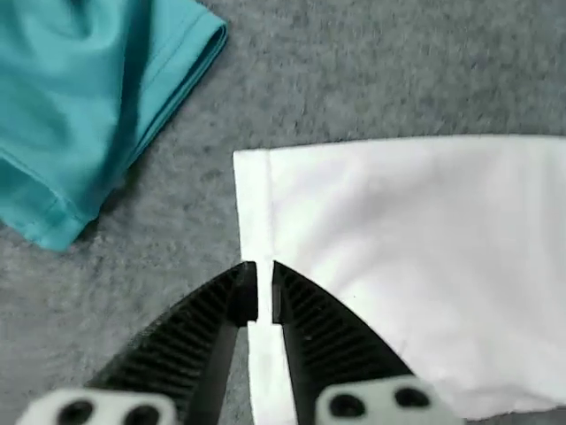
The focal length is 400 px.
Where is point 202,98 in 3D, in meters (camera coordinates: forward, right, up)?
(0.218, -0.038, 0.059)

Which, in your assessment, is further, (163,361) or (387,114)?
(387,114)

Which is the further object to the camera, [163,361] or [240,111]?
[240,111]

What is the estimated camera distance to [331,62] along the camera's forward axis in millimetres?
217

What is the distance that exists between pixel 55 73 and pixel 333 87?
0.139 metres

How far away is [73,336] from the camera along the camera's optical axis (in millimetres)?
215

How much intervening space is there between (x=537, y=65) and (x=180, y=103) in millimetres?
193

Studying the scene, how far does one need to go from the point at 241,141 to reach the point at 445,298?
0.138 metres

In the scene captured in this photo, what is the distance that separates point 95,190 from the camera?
20.0 cm

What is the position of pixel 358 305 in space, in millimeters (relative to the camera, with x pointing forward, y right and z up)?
(217, 46, -52)

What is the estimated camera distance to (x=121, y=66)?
0.200 meters

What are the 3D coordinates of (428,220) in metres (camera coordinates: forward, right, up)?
(0.217, 0.084, -0.007)

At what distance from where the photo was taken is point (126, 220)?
0.217 meters

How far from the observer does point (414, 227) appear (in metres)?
0.217

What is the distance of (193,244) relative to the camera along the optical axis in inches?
8.53

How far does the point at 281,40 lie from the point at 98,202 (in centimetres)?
12.8

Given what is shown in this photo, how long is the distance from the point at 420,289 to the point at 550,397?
92 mm

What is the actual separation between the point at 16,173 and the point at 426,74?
21.4cm

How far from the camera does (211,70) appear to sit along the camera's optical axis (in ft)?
0.715

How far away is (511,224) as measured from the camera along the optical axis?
21.8cm
